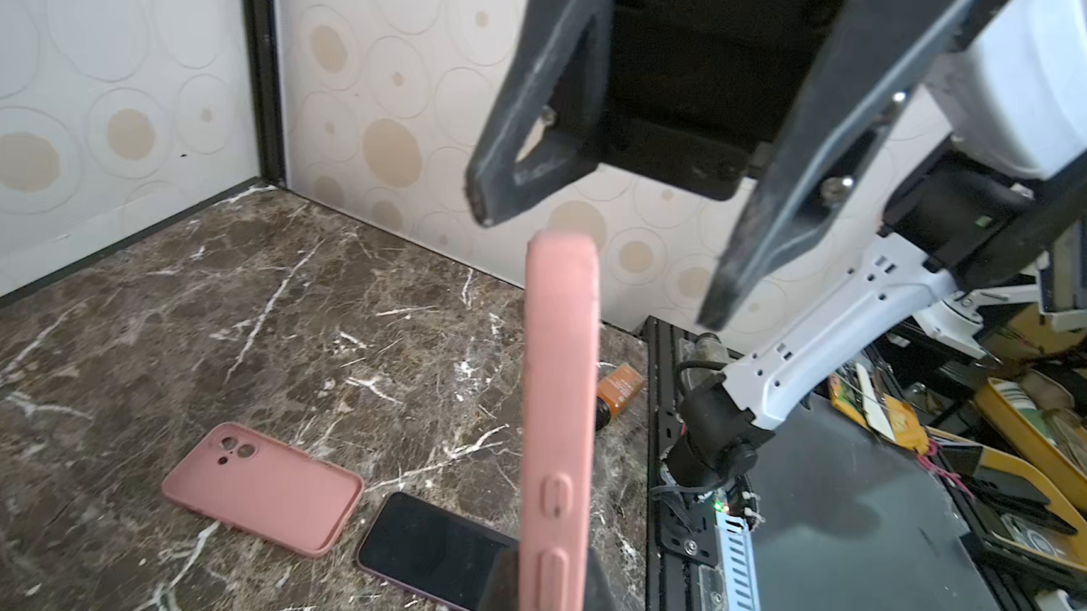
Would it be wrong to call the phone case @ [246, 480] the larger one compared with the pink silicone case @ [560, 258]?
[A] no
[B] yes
[A]
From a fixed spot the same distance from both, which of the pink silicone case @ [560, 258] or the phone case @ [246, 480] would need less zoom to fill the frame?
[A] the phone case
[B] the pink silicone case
[A]
